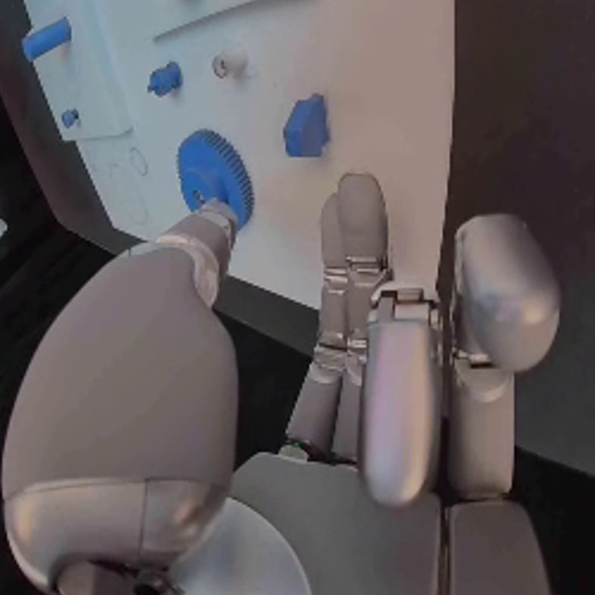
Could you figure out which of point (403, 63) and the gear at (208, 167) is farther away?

That would be the gear at (208, 167).

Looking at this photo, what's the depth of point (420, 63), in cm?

Point (420, 63) sits about 11.5 cm away.

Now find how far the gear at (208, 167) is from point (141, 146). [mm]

I'd say 101 mm.

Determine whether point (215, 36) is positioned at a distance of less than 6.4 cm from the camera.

Nope

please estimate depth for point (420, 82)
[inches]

About 4.7 in from the camera.

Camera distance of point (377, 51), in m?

I'd estimate 0.120 m.

